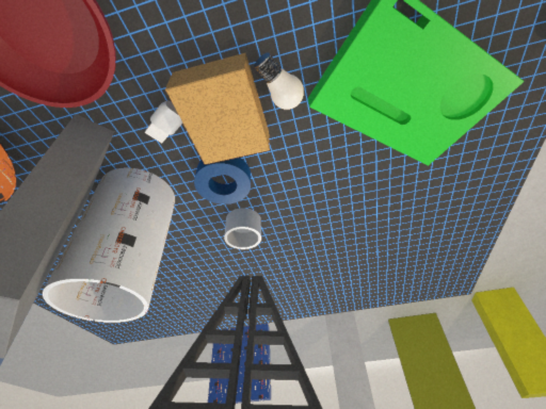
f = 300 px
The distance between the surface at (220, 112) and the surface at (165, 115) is 0.057 m.
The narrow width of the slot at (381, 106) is 0.012 m.
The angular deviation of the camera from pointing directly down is 47 degrees.
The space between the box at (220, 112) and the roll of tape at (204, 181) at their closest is 0.011 m.
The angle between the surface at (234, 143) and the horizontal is 0 degrees.
